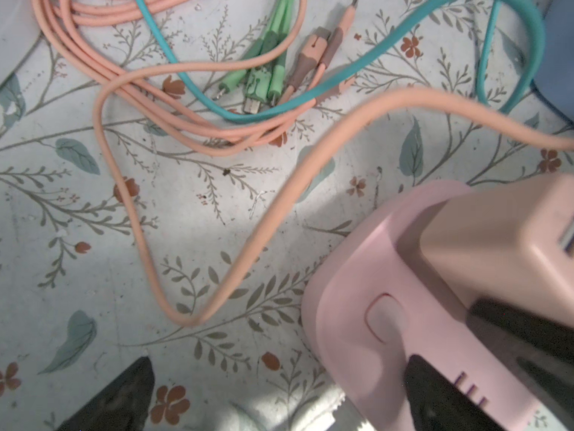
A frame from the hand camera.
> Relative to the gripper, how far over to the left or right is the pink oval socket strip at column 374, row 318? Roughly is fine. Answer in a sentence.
To line the gripper up with the pink oval socket strip at column 374, row 318, it needs to move 4 centimetres right.
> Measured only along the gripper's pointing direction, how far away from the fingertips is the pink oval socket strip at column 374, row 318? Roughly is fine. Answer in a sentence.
Along where the gripper points, the separation between its tips and the pink oval socket strip at column 374, row 318 is 1 centimetre.
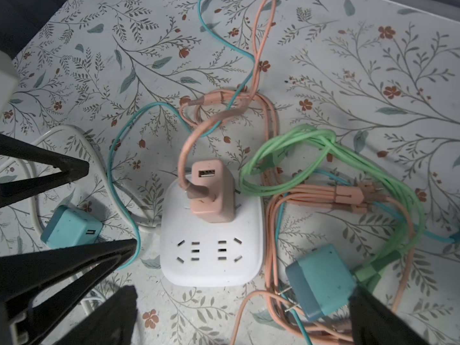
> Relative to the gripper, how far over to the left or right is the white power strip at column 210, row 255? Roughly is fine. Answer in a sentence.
To line the gripper up with the white power strip at column 210, row 255, it needs to move 3 centimetres left.
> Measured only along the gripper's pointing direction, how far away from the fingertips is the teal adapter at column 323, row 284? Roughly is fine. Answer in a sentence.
Along where the gripper points, the separation between its tips and the teal adapter at column 323, row 284 is 5 centimetres.
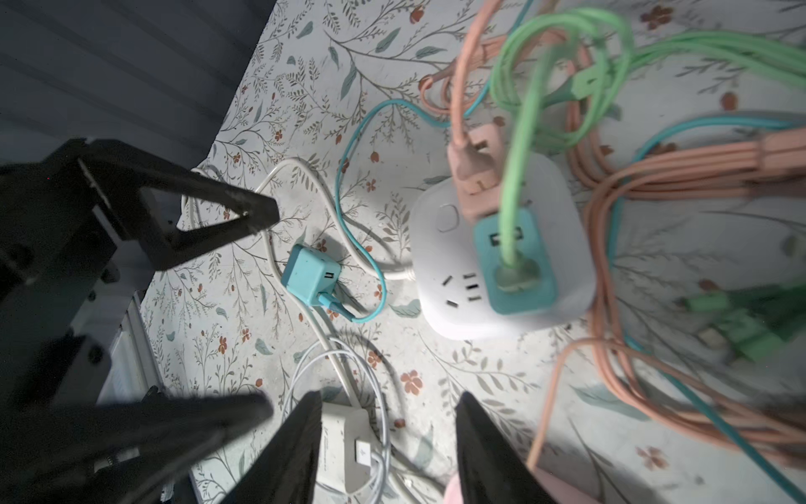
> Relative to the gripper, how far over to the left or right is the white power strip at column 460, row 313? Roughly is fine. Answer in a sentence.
To line the gripper up with the white power strip at column 460, row 313, it needs to move 4 centimetres right.
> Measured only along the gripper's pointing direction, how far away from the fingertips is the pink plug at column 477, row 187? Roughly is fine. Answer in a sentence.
Along where the gripper points, the separation between its tips and the pink plug at column 477, row 187 is 6 centimetres.
